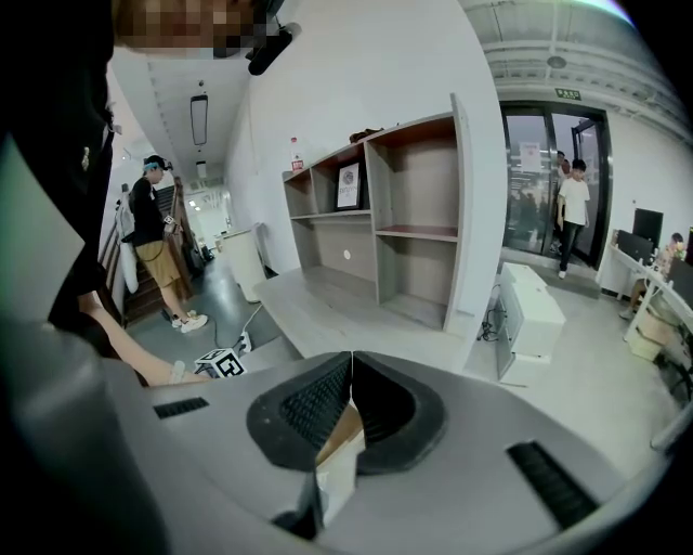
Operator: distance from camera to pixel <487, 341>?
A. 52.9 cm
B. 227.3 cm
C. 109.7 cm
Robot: C
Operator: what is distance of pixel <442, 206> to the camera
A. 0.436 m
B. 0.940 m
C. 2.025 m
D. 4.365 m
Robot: A
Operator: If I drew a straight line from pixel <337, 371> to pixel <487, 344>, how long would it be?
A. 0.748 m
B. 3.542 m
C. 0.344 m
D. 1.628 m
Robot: D
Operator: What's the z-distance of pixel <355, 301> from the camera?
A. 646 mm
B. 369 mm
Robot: A
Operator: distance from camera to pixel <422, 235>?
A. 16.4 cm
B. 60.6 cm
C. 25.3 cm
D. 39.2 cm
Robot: D
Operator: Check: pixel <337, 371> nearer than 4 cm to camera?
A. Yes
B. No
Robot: B
